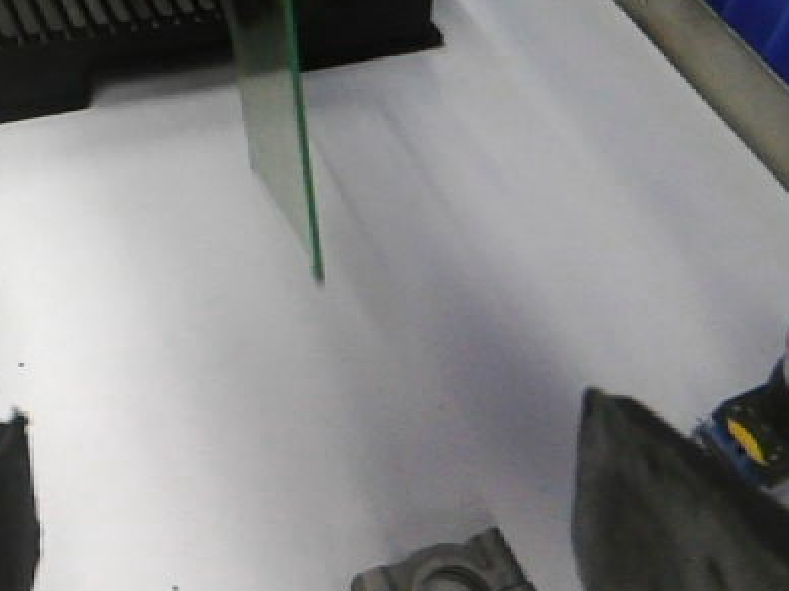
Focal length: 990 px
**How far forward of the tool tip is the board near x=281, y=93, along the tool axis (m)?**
approx. 0.087m

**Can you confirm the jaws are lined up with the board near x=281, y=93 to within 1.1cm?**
nope

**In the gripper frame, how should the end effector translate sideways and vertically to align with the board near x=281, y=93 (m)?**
0.005m left, 0.025m up

